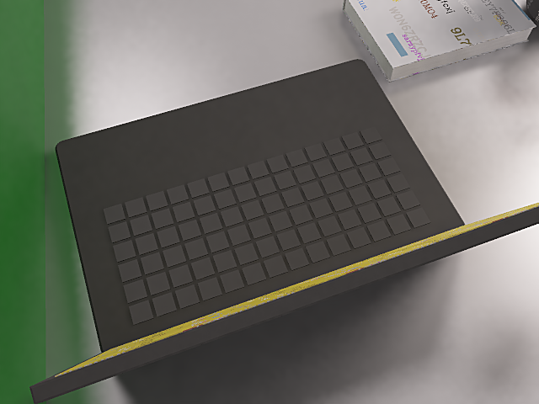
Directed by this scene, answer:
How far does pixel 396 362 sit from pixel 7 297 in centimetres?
29.0

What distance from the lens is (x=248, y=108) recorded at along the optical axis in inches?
21.89

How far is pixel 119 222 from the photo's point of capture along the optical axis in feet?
1.611

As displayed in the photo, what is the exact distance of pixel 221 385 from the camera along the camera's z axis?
0.435 meters

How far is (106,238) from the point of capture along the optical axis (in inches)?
19.03

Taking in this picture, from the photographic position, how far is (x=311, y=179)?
20.23 inches

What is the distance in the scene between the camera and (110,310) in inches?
17.78

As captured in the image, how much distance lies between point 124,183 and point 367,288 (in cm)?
23.3

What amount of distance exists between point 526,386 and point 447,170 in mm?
201

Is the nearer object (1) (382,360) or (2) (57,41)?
(1) (382,360)

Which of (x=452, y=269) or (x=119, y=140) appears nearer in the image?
(x=452, y=269)

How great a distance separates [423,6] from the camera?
617 millimetres

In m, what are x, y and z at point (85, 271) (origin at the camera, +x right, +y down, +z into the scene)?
(-0.152, 0.057, 0.468)

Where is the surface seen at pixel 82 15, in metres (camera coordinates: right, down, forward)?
(-0.210, -0.209, 0.636)

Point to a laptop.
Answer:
(249, 215)

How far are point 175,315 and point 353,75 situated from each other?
0.984 feet

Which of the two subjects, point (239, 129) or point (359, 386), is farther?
point (239, 129)

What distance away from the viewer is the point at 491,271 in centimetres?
48.4
